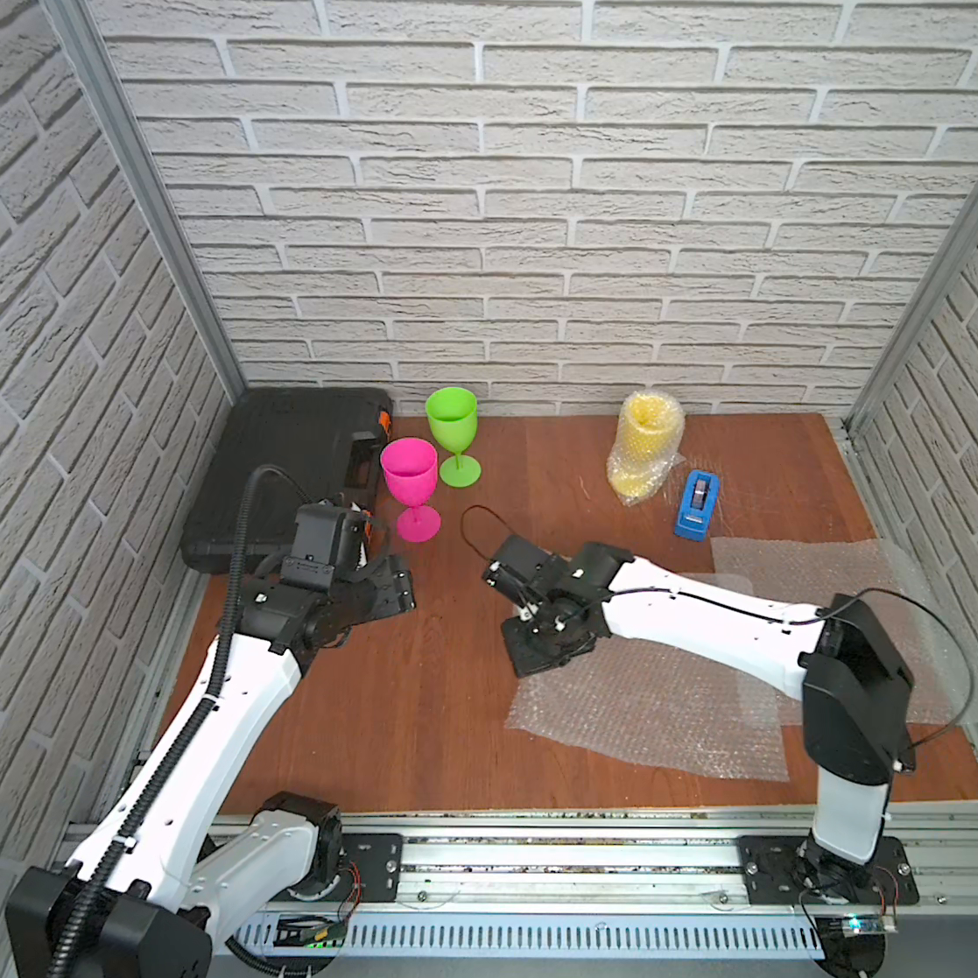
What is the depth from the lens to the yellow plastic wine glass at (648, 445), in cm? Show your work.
Edge pixels: (638, 499), (657, 391)
Actual size ≈ 18.8 cm
Size in the image = √((657 − 638)² + (499 − 391)²) = 110 px
Focal length ≈ 630 px
Depth = focal length × actual size ÷ size in the image = 630 × 18.8 ÷ 110 = 107.7 cm
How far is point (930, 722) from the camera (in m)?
0.857
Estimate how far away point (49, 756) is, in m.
0.742
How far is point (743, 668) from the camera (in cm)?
51.3
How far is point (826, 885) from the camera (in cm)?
66.5
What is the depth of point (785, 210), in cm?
94.8
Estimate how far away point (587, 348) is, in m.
1.152
